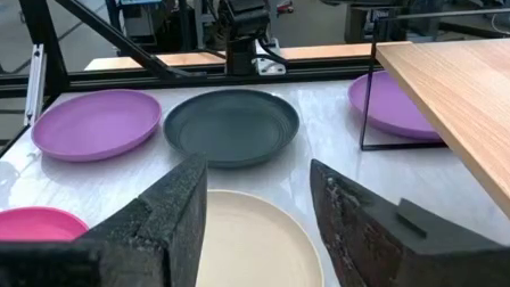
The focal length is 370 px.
Operator: In which direction, right or left, would the pink plate at x=30, y=223 travel across the frame if it were taken away from the middle?
Robot: left
Operator: The pink plate at x=30, y=223 should sit in the middle of the final image. Adding canvas is not allowed, only trimming: which side, left or right?
Robot: right
